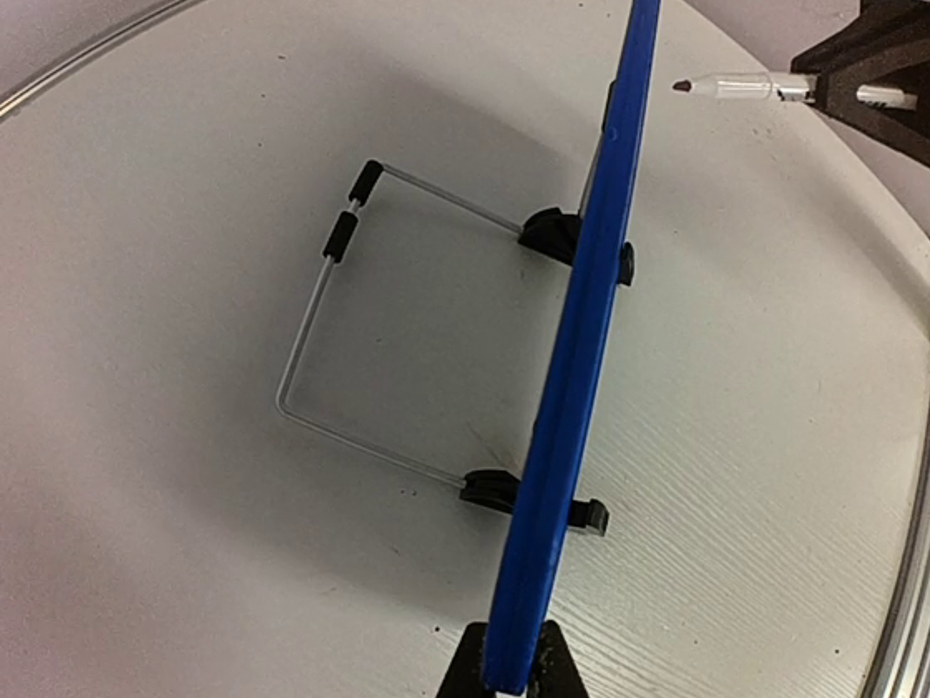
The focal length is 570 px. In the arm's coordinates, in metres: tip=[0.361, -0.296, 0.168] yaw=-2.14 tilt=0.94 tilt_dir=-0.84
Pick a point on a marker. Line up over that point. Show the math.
Marker: at (718, 85)
Where the gripper would land: (391, 616)
Error right in the picture: about 0.055 m
Error up in the picture: about 0.146 m
Picture right, in the arm's axes = (cos(yaw), sin(yaw)) = (cos(-2.14), sin(-2.14)) = (-0.539, -0.842)
Picture up, in the arm's axes = (-sin(yaw), cos(yaw)) = (0.842, -0.539)
Move = error right * picture right + error up * picture up = 0.055 * (-0.539, -0.842) + 0.146 * (0.842, -0.539) = (0.093, -0.125) m
Target = tip + move = (0.361, -0.296) + (0.093, -0.125) = (0.454, -0.421) m
Distance to move = sqrt(0.093^2 + (-0.125)^2) = 0.156 m
Lined up already (within 0.02 m)? 0.156 >= 0.02, so no
